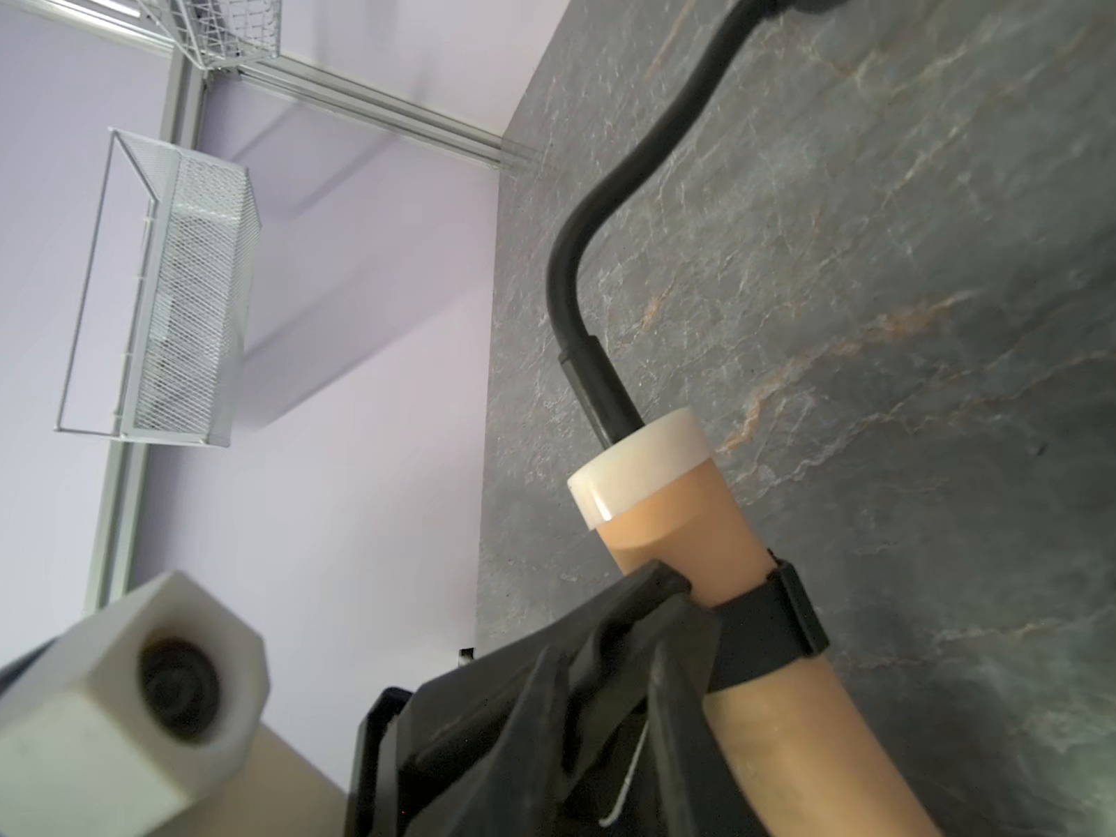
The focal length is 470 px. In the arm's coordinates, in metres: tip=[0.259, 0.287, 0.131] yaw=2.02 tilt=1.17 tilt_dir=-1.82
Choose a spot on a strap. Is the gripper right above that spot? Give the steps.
Strap: pixel (770, 623)
Going straight down, the gripper lands at: (627, 670)
Offset right in the picture ≈ 0.005 m
Offset up in the picture ≈ 0.006 m
Picture right, in the arm's axes = (cos(yaw), sin(yaw)) = (cos(2.02), sin(2.02)) = (-0.434, 0.901)
Picture up, in the arm's axes = (-sin(yaw), cos(yaw)) = (-0.901, -0.434)
Move = offset right × picture right + offset up × picture up = 0.005 × (-0.434, 0.901) + 0.006 × (-0.901, -0.434) = (-0.008, 0.002) m
Target = tip + move = (0.259, 0.287) + (-0.008, 0.002) = (0.251, 0.289) m
Length of the move = √((-0.008)² + 0.002²) = 0.008 m
Lined up (within 0.02 m)? 0.008 < 0.02, so yes
